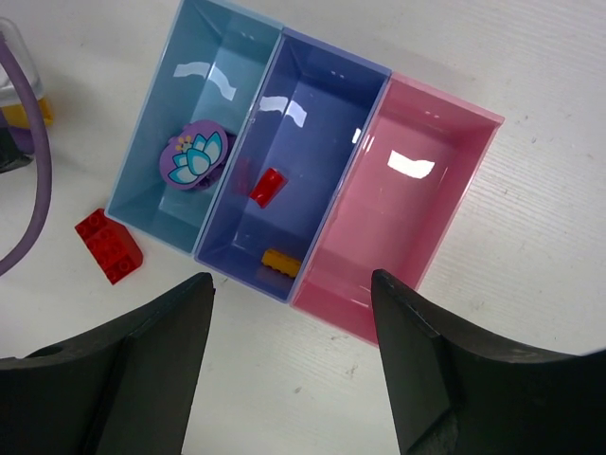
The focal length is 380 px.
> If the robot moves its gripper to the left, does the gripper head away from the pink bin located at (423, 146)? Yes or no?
Yes.
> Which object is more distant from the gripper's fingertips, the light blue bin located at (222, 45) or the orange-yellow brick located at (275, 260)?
light blue bin
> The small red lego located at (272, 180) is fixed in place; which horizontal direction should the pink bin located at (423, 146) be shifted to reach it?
left
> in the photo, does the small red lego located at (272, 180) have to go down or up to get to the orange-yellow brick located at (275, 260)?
down
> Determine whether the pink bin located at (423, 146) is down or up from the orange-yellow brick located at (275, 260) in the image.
up
